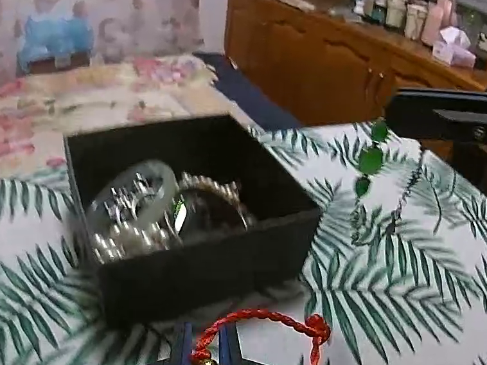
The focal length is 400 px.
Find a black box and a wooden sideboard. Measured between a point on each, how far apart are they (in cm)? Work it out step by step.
Black box: at (200, 272), depth ≈ 20.6 cm
Wooden sideboard: at (326, 69), depth ≈ 153.4 cm
Gap in the image plane ≈ 89.3 cm
Depth gap = 153.4 - 20.6 = 132.8 cm
Distance = √(gap in the image plane² + depth gap²) = √(89.3² + 132.8²) = 160.0 cm
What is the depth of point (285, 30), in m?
1.673
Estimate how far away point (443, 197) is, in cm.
34.8
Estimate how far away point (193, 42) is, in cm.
203.5
